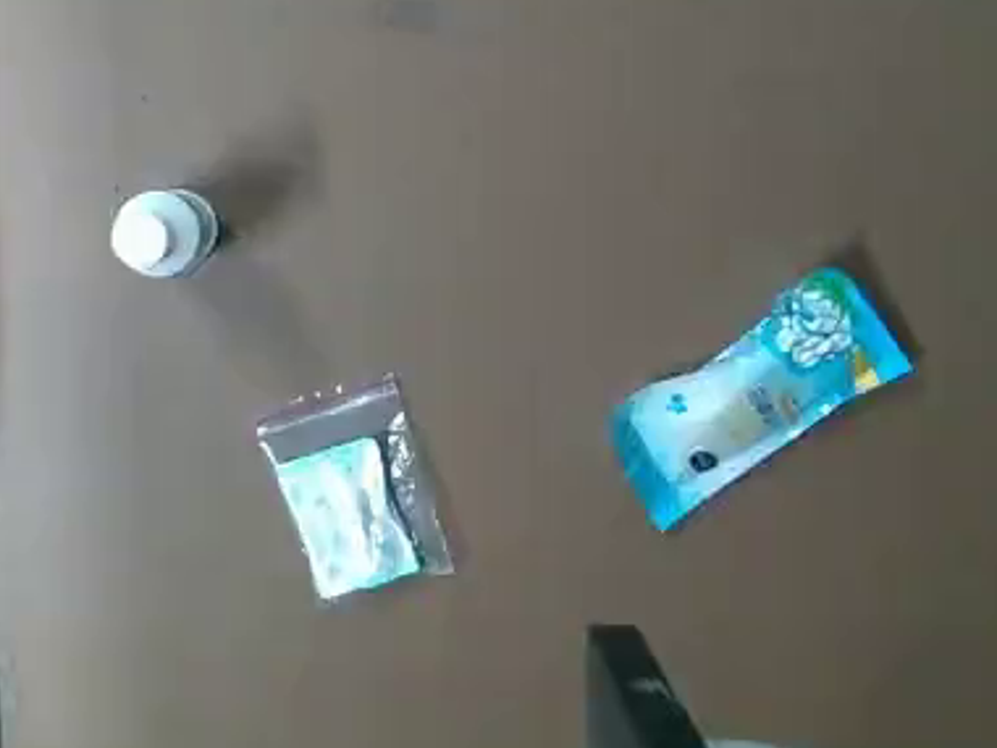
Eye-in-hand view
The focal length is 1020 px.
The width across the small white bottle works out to 46 millimeters.
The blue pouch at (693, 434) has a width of 66 millimeters.
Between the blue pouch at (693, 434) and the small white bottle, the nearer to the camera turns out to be the small white bottle.
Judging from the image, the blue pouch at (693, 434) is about 168 millimeters long.
